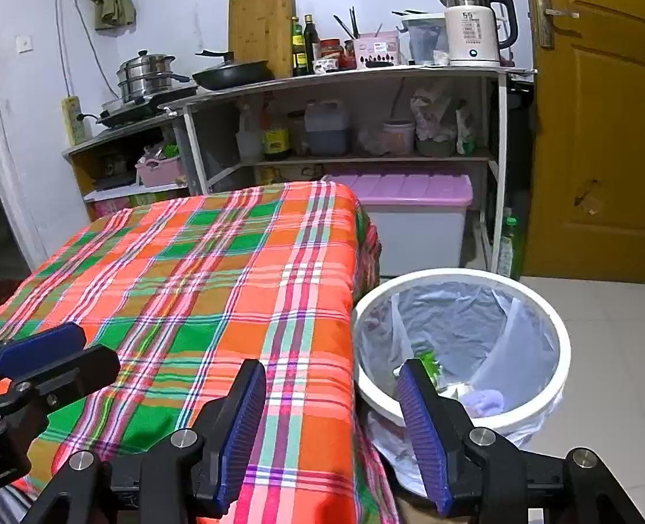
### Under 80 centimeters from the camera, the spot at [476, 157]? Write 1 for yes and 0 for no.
0

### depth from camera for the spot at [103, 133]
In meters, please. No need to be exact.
Somewhere near 1.22 meters.

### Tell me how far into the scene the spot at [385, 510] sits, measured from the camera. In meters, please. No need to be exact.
0.24 meters, roughly.

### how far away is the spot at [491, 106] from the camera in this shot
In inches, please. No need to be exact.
The spot at [491, 106] sits about 45 inches away.

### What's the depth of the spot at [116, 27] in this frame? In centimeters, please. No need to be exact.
Maybe 136 centimeters.

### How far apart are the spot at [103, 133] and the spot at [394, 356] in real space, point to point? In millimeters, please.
It comes to 1420 millimeters.

